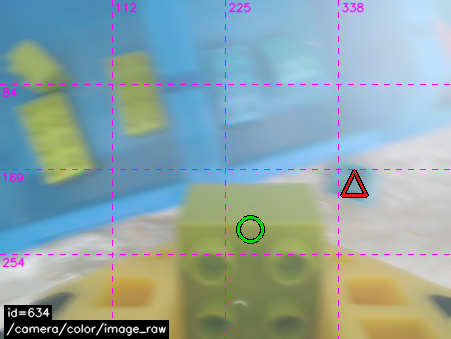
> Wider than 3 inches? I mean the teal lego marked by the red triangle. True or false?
false
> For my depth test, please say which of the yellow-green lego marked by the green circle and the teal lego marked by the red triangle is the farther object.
the teal lego
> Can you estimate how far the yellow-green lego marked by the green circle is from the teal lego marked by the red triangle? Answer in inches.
roughly 9 inches
